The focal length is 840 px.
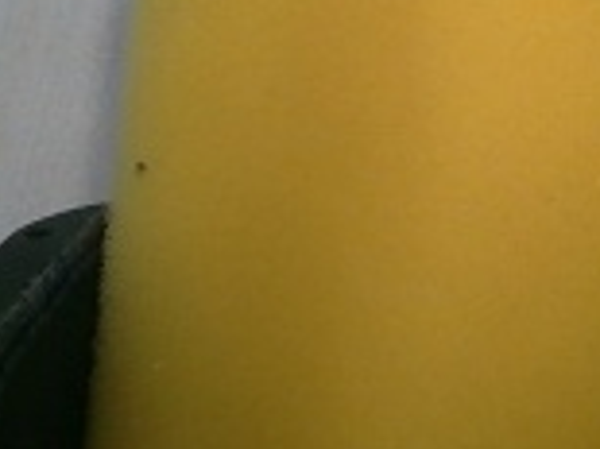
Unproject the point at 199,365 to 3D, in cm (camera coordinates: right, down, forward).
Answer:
(-0.9, 1.2, 7.6)

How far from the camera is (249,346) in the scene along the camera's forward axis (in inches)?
2.95

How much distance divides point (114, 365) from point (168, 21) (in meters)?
0.032

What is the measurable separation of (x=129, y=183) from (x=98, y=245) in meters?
0.012

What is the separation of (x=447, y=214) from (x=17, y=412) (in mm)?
40

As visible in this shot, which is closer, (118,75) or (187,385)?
(187,385)

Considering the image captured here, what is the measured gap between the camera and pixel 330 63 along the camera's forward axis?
0.248 ft

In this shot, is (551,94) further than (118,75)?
No

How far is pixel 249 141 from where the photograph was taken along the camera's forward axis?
7.6 cm

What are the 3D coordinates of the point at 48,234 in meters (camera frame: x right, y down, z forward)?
(-0.026, 0.001, 0.090)

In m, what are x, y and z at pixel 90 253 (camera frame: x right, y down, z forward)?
(-0.021, 0.003, 0.086)

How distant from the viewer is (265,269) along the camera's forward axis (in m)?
0.075

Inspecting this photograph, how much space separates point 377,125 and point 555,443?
32 mm

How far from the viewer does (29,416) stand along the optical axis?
7.3 centimetres

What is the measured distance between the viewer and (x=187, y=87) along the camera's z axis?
0.254 ft

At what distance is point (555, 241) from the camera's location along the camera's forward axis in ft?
0.241

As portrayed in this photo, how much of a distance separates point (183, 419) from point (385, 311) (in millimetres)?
20

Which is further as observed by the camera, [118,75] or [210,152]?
[118,75]

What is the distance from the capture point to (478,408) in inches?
2.87

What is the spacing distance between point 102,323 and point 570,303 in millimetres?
43

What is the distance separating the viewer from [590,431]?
0.237 feet
